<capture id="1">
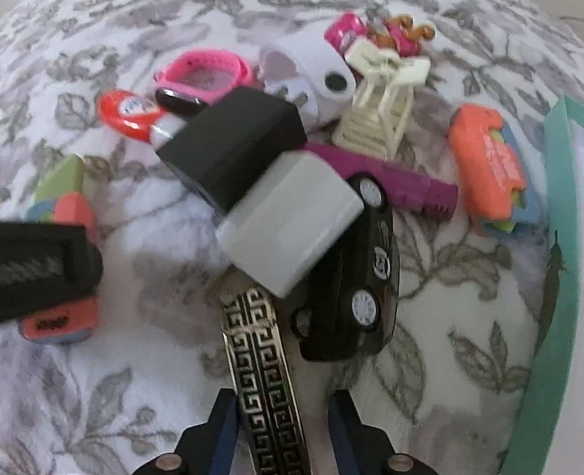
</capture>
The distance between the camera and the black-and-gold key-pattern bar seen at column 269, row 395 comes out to 10.4 cm.
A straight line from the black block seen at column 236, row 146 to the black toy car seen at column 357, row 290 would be 7.0 cm long.
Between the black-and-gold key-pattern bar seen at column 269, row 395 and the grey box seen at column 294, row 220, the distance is 5.8 cm.
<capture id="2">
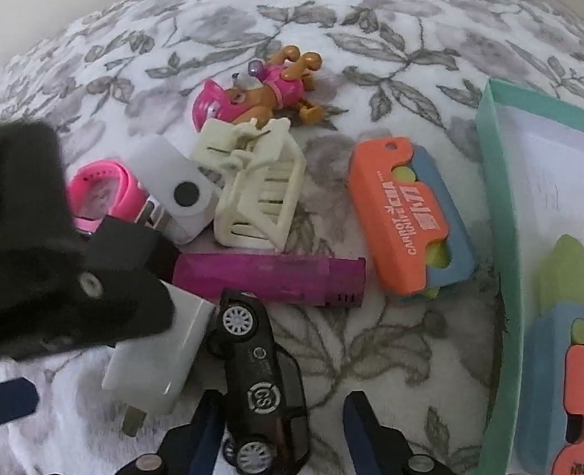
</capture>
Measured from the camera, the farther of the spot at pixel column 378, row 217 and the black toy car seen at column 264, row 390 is the spot at pixel column 378, row 217.
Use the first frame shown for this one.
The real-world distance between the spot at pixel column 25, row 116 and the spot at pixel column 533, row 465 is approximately 37.2 cm.
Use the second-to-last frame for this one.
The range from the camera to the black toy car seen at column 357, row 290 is 9.9 cm.
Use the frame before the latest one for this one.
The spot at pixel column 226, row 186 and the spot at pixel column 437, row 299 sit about 9.5 cm from each other.
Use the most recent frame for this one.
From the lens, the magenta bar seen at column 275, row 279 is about 13.1 cm away.
